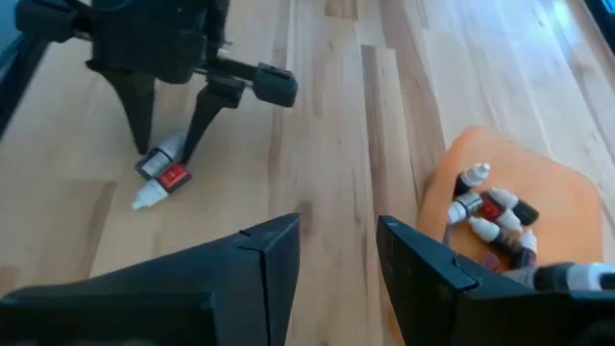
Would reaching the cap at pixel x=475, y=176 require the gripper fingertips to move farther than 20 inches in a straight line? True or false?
False
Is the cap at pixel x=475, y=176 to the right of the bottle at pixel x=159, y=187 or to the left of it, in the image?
right
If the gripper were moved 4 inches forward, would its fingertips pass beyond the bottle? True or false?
False
